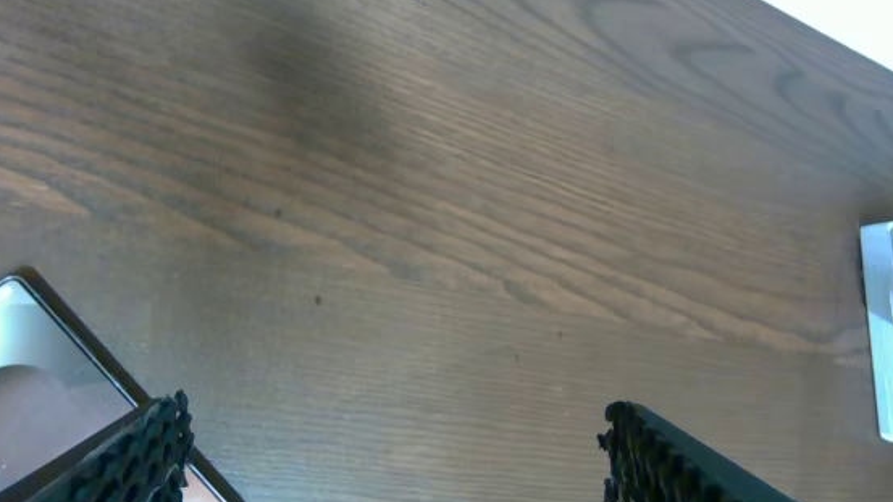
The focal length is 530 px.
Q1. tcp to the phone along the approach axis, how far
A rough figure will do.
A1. 11 cm.

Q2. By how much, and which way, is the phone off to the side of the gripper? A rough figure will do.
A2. Left 17 cm.

